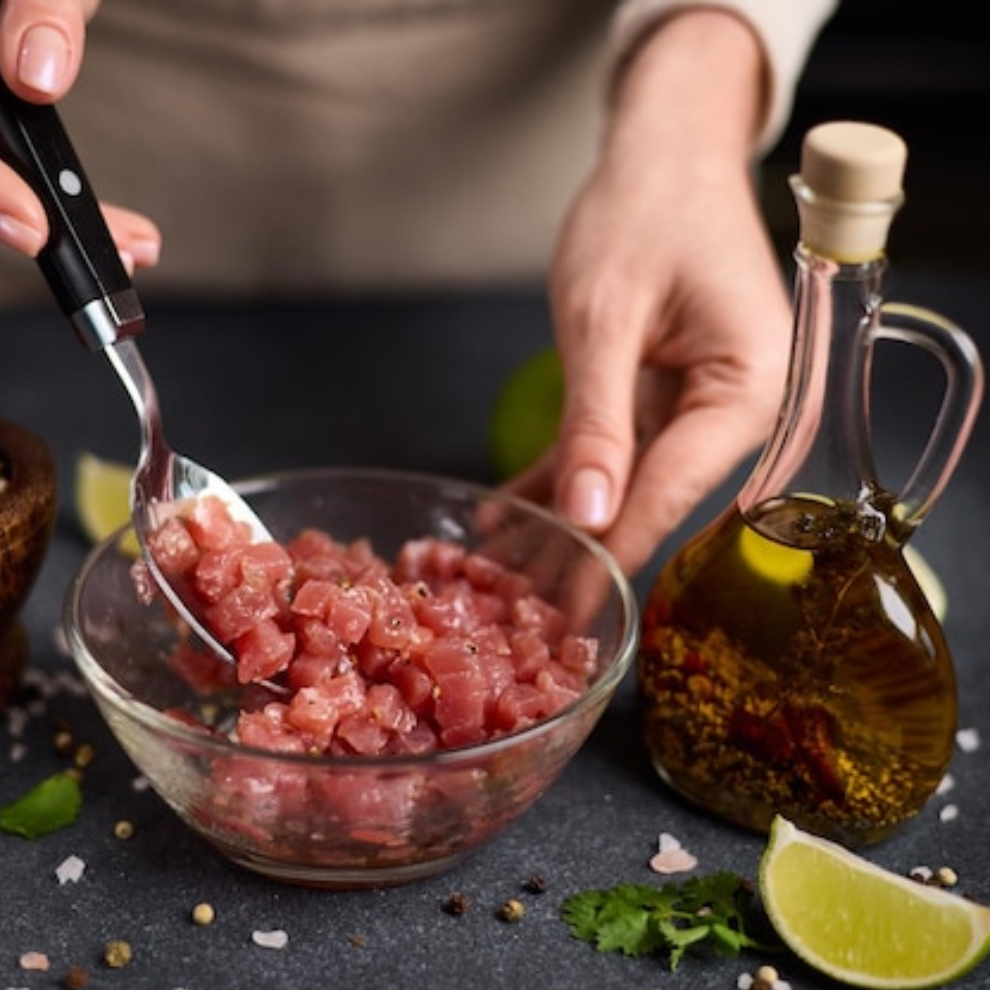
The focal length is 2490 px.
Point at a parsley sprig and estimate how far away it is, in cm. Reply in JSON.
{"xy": [667, 917], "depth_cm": 67.1}
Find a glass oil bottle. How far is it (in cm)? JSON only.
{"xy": [817, 558], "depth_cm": 68.2}
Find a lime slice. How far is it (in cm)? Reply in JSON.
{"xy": [867, 917], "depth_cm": 65.5}
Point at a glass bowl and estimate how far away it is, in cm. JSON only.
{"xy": [346, 788], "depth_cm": 64.6}
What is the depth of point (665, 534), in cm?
78.4
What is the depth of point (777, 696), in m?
0.683
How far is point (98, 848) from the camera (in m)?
0.701
